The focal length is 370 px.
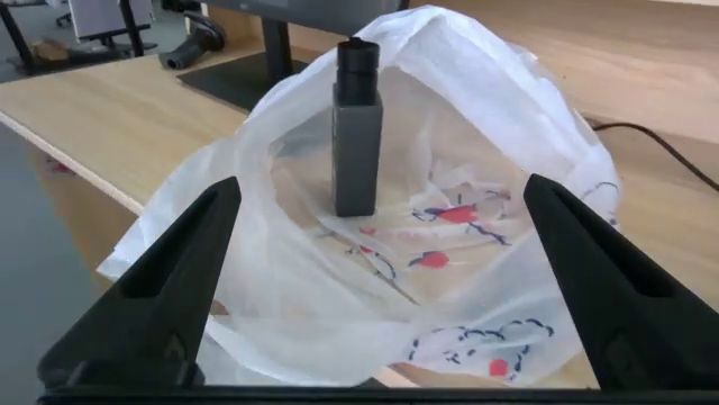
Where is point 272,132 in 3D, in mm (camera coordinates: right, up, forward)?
(-71, 59, 305)

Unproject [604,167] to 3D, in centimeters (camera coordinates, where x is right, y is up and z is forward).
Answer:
(18.9, 2.8, 27.8)

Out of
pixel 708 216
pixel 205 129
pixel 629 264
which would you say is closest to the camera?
pixel 629 264

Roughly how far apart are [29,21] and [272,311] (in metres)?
3.920

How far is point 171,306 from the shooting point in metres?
0.076

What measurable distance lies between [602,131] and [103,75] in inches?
30.50

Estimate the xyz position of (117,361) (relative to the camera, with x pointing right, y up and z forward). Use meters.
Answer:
(-0.041, -0.027, 0.062)

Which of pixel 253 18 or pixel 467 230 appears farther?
pixel 253 18

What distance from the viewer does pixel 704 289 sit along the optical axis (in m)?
0.277

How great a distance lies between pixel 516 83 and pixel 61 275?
165.7cm

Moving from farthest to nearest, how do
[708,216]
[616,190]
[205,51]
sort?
[205,51], [708,216], [616,190]

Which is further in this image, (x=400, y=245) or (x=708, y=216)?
(x=708, y=216)

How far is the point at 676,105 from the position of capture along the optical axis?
48.4cm

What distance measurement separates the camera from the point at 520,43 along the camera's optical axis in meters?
0.541

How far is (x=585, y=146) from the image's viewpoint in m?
0.285

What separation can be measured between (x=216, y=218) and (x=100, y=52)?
421.3 cm

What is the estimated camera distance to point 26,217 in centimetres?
158.8

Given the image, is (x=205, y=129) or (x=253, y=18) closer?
(x=205, y=129)

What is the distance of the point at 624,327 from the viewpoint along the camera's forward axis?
0.245 ft

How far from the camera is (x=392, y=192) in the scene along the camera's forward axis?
1.147ft

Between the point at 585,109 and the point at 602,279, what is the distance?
1.848 feet

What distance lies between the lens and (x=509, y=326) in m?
0.211

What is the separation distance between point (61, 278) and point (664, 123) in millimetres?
1766
